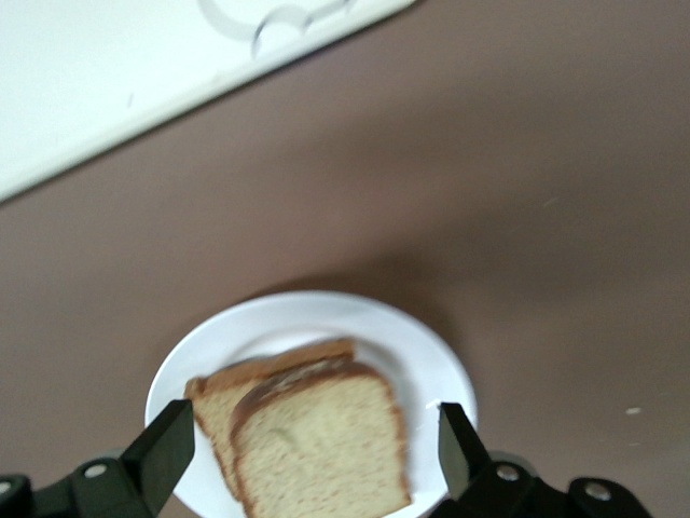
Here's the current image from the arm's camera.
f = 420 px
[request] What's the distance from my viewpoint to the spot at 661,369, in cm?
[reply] The depth is 31.5 centimetres.
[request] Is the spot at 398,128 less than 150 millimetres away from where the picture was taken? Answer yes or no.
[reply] no
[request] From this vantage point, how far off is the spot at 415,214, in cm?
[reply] About 26.7 centimetres from the camera.
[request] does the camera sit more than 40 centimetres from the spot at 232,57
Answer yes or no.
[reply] no
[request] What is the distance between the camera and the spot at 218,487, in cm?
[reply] About 30.3 centimetres from the camera.
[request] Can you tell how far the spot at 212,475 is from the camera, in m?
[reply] About 0.299 metres.
